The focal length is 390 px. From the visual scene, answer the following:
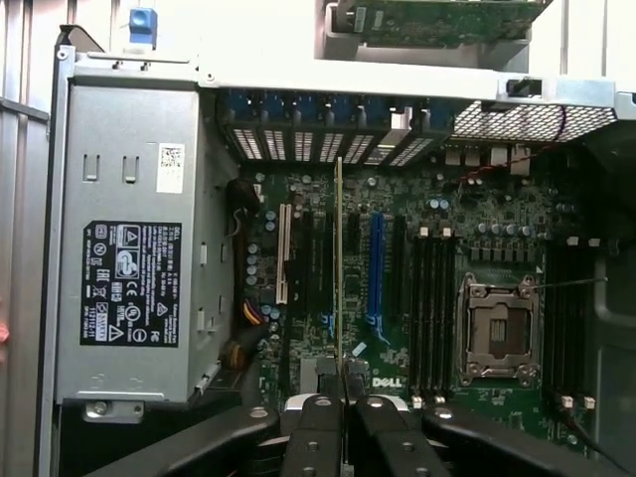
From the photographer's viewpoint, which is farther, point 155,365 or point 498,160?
point 498,160

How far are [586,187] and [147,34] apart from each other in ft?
1.253

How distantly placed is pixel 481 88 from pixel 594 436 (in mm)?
341

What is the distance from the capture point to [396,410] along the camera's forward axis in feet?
0.341

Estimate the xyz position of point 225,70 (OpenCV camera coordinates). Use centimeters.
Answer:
(-4.7, -8.9, 19.9)

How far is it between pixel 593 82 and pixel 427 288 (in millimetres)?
197

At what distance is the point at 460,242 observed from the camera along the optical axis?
356 mm

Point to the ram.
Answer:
(339, 268)

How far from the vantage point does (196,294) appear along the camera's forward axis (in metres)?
0.215

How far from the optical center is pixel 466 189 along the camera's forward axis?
1.169 feet

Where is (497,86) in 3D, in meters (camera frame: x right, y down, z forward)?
(0.096, -0.083, 0.206)

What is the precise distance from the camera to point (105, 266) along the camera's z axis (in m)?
0.199

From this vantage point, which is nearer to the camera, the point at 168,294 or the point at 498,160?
the point at 168,294

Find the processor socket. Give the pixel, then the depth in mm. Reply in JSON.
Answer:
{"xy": [498, 329], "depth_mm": 354}

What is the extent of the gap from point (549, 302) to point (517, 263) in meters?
0.046

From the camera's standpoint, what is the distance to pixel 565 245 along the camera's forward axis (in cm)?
35.7

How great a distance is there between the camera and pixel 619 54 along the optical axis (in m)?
0.386

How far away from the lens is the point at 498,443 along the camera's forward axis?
3.38 inches
